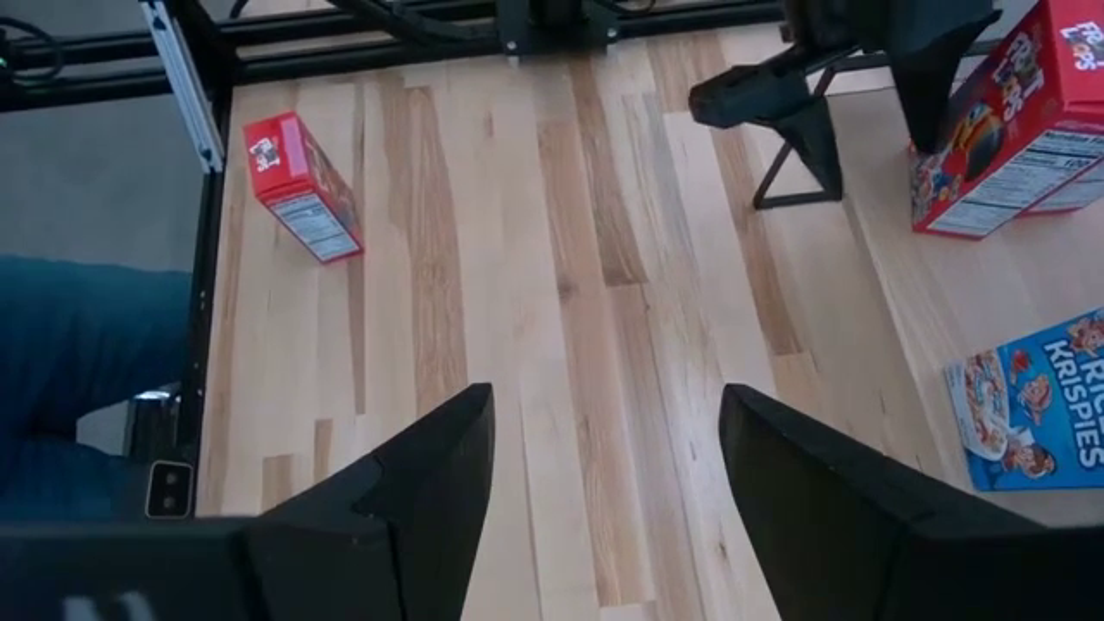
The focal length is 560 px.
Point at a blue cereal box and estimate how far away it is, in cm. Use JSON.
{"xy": [1025, 387], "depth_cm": 27.2}
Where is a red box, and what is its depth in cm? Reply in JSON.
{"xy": [301, 188], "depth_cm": 42.5}
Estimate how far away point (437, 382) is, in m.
0.49
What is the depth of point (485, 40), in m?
0.60
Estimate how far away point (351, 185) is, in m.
0.56
